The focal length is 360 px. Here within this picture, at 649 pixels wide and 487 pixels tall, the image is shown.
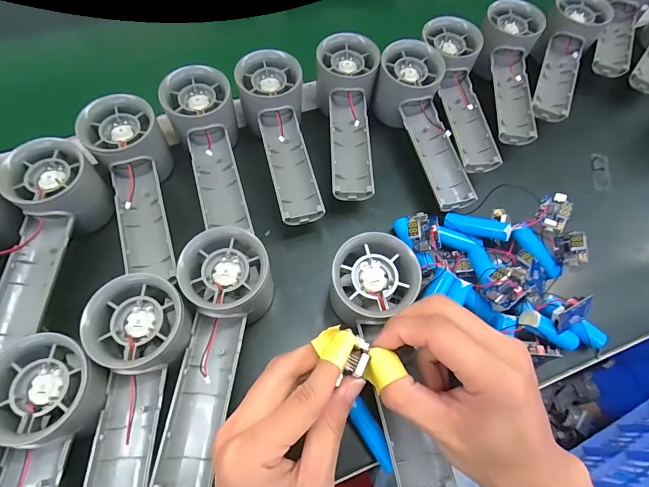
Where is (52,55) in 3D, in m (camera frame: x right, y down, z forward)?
(-1.005, -0.694, 1.343)

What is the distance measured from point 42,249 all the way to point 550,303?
374 millimetres

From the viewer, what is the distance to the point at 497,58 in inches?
14.32

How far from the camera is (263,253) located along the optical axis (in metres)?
0.243

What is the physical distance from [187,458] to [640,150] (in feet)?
1.554

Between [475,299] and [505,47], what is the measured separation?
0.260 metres

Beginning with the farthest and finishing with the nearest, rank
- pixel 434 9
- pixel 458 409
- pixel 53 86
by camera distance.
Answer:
pixel 53 86 > pixel 434 9 > pixel 458 409

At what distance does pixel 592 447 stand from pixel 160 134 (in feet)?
2.529

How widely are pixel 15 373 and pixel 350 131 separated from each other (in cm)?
29.5

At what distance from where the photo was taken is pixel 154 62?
166.4cm

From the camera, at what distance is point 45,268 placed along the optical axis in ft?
0.858

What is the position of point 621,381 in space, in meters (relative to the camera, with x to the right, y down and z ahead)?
(0.693, 0.322, 0.848)

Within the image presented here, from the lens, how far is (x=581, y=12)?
1.239 ft

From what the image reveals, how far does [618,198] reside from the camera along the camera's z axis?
13.13 inches

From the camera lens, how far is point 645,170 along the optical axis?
1.145 ft

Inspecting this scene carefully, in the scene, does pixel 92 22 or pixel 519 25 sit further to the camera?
pixel 92 22

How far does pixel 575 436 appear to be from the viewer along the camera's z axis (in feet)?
2.808

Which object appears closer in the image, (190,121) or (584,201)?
(190,121)

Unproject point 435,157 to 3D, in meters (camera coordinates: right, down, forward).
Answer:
(0.099, -0.077, 0.326)

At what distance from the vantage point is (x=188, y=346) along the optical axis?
0.238 meters

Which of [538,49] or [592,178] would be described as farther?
[538,49]

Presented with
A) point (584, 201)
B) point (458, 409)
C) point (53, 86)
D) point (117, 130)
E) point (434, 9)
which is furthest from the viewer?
point (53, 86)

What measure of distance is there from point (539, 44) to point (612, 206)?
193mm
